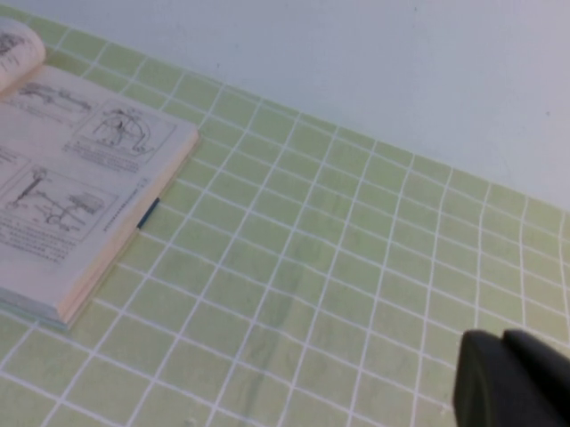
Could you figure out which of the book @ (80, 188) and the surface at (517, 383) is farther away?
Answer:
The book @ (80, 188)
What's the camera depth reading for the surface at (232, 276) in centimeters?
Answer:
Approx. 47.7 cm
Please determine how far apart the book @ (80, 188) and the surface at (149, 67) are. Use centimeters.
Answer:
Approx. 23.3 cm
